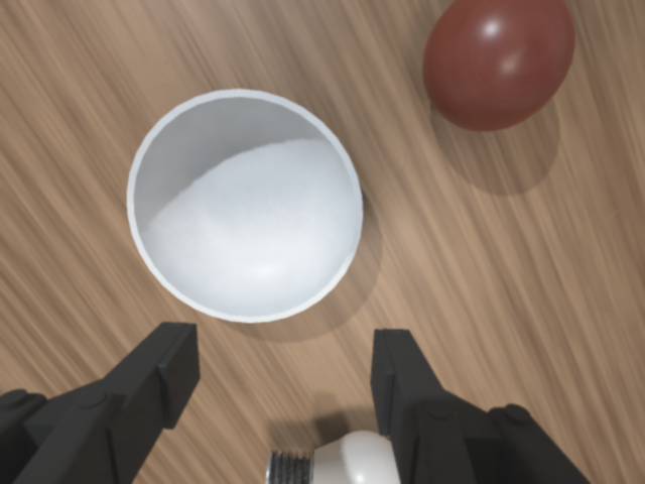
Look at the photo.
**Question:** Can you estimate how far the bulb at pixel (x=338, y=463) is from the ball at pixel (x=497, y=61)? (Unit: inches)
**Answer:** ~8 inches

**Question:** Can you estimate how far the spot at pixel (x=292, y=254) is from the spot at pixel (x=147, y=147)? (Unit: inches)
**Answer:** ~3 inches

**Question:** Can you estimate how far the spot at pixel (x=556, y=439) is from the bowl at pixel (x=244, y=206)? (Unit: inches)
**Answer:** ~9 inches

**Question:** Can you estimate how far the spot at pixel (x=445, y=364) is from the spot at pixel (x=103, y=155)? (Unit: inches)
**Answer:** ~9 inches

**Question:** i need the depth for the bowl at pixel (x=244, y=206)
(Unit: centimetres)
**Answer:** ~19 centimetres

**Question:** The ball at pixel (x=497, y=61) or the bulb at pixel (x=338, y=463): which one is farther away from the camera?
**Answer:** the bulb

